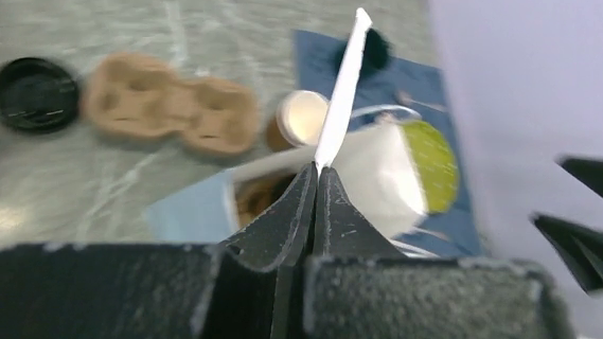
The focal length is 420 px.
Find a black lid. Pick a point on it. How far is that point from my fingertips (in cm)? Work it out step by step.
Where the fingertips would meet: pixel (321, 173), depth ~ 14.9 cm
Black lid: pixel (38, 90), depth ~ 48.6 cm
Forward = object depth - fingertip depth = 48.6 - 14.9 = 33.7 cm
Right of the fingertips ~ -34.9 cm
Down from the fingertips ~ -5.8 cm
Distance = sqrt(forward**2 + right**2 + down**2) = sqrt(33.7**2 + (-34.9)**2 + (-5.8)**2) = 48.9 cm
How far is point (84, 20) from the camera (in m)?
0.56
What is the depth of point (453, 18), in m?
1.05
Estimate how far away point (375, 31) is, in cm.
79.1
